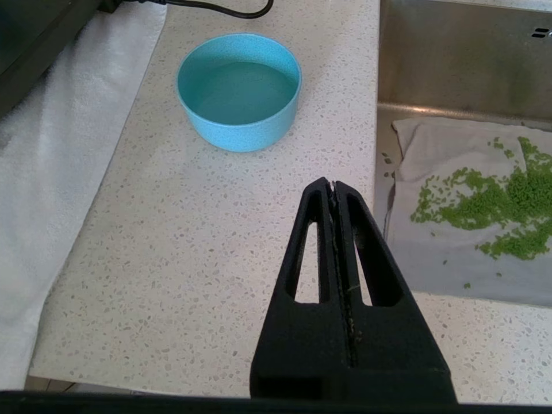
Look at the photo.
Now find how far pixel column 19, row 104 is from pixel column 486, row 342. Answer in millimeters. Digits only. Answer: 485
depth from camera for pixel column 176, row 171
Answer in millimeters. Digits only. Answer: 365
Which of pixel column 395, row 130 and pixel column 372, row 53 is the camera farther from? Answer: pixel column 395, row 130
Guess how far pixel column 486, row 342 is from the lens. Answer in millimeters. Digits only. Answer: 288
please estimate depth for pixel column 93, row 79
Answer in millimeters. Digits only. Answer: 399
